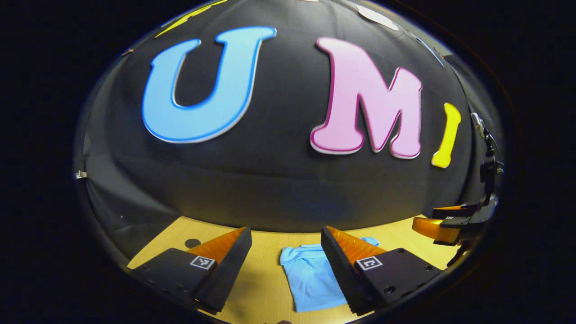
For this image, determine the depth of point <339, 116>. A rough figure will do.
0.24 meters
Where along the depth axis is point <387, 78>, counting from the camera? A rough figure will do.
0.22 meters
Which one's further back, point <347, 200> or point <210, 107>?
point <347, 200>
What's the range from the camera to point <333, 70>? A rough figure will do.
0.21 meters
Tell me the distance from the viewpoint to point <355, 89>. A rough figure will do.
0.23 meters
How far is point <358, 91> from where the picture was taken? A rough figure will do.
0.23 meters
